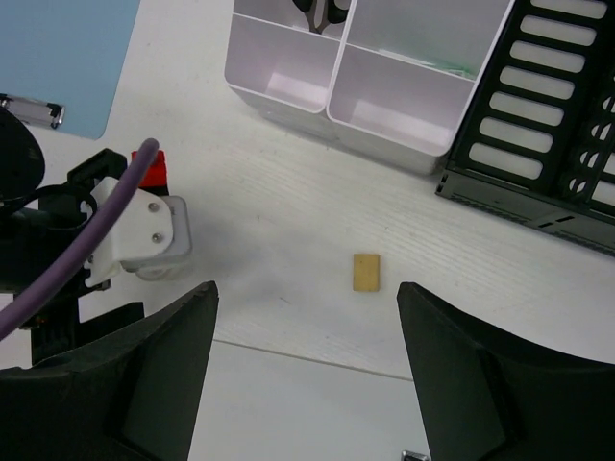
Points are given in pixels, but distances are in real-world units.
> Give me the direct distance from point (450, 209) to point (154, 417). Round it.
29 centimeters
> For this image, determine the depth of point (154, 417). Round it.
9 centimeters
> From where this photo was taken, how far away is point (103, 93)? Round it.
42 centimeters
